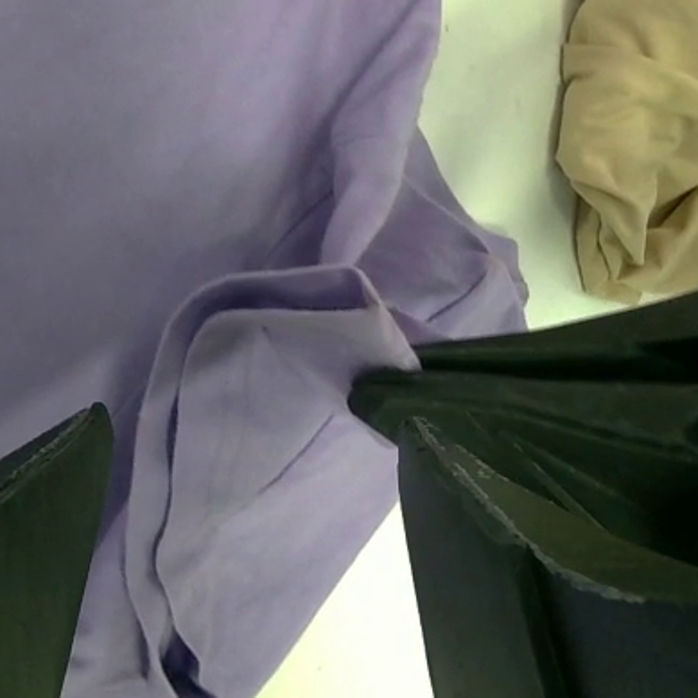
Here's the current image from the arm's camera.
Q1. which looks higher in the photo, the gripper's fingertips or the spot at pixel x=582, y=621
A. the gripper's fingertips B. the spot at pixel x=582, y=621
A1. A

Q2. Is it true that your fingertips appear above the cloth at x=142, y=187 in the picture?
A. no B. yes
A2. A

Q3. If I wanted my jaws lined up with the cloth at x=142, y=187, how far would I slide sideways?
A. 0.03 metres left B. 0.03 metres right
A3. A

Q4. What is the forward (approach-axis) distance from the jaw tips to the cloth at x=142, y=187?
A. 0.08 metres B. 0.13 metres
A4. A

